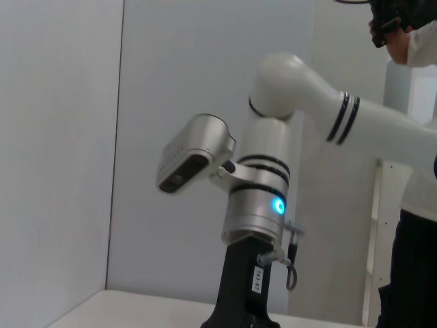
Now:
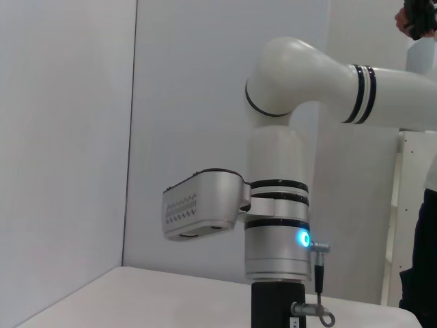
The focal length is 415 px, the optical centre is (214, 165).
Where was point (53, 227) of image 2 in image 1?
[37, 257]
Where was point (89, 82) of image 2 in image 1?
[74, 109]
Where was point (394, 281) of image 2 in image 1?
[374, 295]
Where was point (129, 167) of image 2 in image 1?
[114, 190]
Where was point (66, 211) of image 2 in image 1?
[50, 240]
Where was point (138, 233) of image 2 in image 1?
[122, 256]
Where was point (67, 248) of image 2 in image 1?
[52, 276]
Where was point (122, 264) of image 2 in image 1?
[106, 288]
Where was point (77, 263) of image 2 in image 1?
[61, 291]
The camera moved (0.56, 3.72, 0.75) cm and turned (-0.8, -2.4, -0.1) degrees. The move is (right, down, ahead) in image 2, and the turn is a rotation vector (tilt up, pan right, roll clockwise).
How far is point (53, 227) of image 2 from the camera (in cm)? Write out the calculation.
Match in image 1: (37, 257)
Lens distortion: small
With the camera's turn undone = (37, 257) rotated by (0.8, 2.4, 0.1) degrees = (58, 249)
Shift in y = 249 - 227 = 22 px
Pixels from centre = 249 - 165 = 84 px
Depth = (focal length * move down - pixels from centre * move ahead) / shift = (415 * 3.72 - 84 * 0.75) / 22 = (1543.8 - 63) / 22 = 1480.8 / 22 = 67.3 cm
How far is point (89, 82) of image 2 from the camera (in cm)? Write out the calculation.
Match in image 1: (74, 109)
Lens distortion: small
With the camera's turn undone = (74, 109) rotated by (0.8, 2.4, 0.1) degrees = (93, 104)
Shift in y = 104 - 82 = 22 px
Pixels from centre = 104 - 165 = -61 px
Depth = (focal length * move down - pixels from centre * move ahead) / shift = (415 * 3.72 - (-61) * 0.75) / 22 = (1543.8 - (-45.75)) / 22 = 1589.55 / 22 = 72.3 cm
